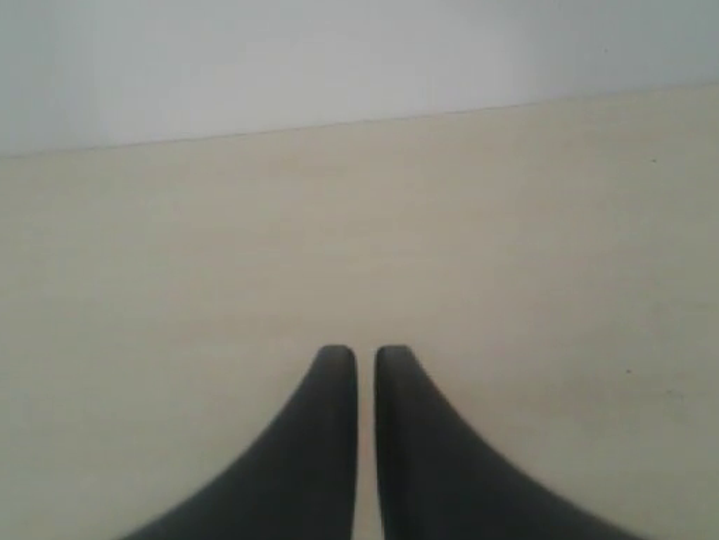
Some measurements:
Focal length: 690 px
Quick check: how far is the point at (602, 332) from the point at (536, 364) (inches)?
1.9 in
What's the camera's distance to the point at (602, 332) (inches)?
15.7 in
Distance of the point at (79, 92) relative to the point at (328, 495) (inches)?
24.8 in
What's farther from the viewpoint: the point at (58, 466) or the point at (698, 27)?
the point at (698, 27)
